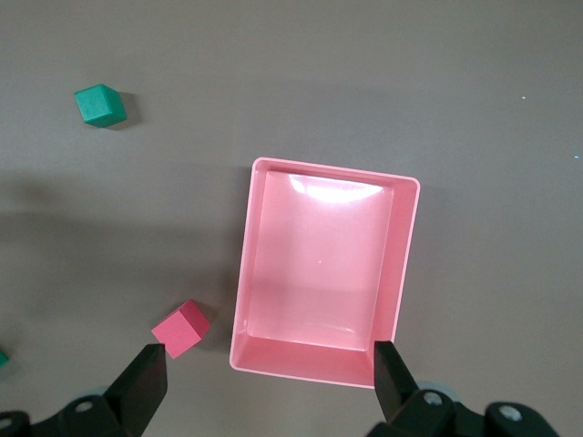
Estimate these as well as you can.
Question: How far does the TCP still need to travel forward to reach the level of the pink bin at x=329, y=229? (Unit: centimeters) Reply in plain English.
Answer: The axial distance from the jaws to the pink bin at x=329, y=229 is 44 centimeters.

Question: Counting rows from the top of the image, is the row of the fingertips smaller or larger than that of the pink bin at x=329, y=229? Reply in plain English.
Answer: The row number is larger for the fingertips.

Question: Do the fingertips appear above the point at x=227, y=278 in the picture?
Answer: No.

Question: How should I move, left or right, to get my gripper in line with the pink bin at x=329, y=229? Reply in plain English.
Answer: To grasp the pink bin at x=329, y=229, the jaws have to slide right.

